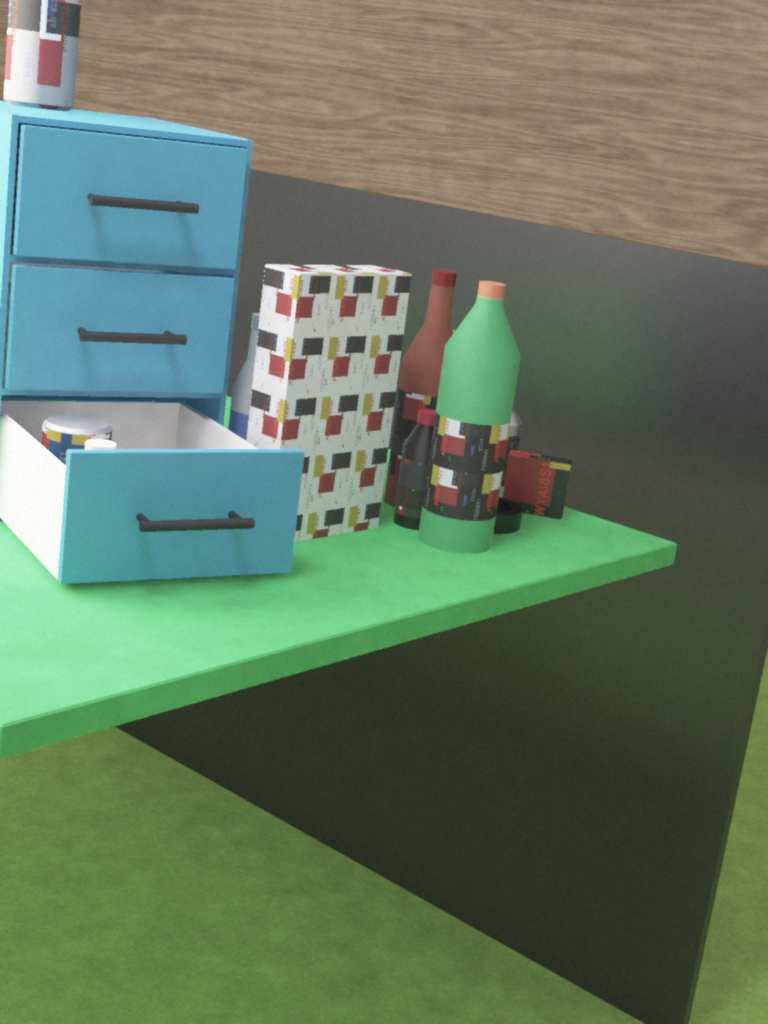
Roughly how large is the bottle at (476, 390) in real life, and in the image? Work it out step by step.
Physical size ≈ 31.3 cm
Opposite edges: (452, 551), (493, 282)
Apparent size = √((493 − 452)² + (551 − 282)²) = 272 px
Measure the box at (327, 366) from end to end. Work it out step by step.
Physical size ≈ 31.2 cm
Opposite edges: (309, 539), (338, 265)
Apparent size = √((338 − 309)² + (539 − 265)²) = 276 px
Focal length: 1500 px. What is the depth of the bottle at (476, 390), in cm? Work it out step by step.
Depth = focal length × physical size / apparent size = 1500 × 31.3 / 272 = 172.6 cm
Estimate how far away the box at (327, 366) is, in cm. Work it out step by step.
Depth = focal length × physical size / apparent size = 1500 × 31.2 / 276 = 169.6 cm
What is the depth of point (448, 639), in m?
2.583
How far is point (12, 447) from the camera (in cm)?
159.2
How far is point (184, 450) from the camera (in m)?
1.483
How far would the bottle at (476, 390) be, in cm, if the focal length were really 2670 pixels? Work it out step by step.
Depth = focal length × physical size / apparent size = 2670 × 31.3 / 272 = 307.2 cm
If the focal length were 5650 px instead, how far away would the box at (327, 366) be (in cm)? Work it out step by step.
Depth = focal length × physical size / apparent size = 5650 × 31.2 / 276 = 638.7 cm
